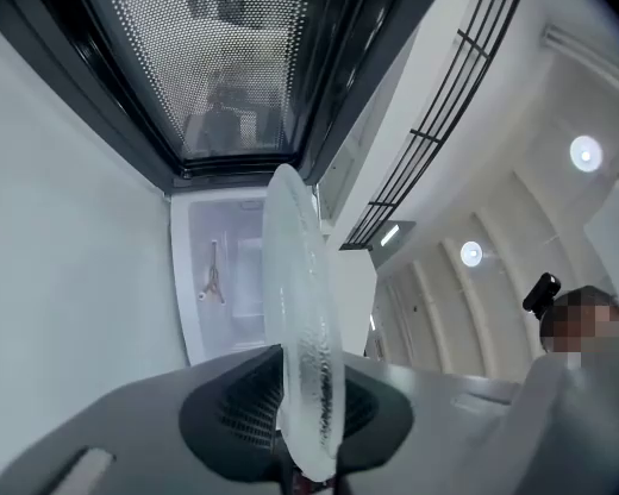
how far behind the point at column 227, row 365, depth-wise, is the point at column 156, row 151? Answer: Depth difference is 5.7 cm.
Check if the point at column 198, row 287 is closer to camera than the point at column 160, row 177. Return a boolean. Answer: False
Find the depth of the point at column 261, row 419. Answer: Close to 7.1 cm.
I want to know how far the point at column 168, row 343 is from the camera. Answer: It's 20.1 cm away.
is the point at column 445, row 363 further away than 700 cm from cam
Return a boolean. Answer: False
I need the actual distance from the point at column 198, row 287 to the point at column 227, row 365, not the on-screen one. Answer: They're about 23.0 cm apart.
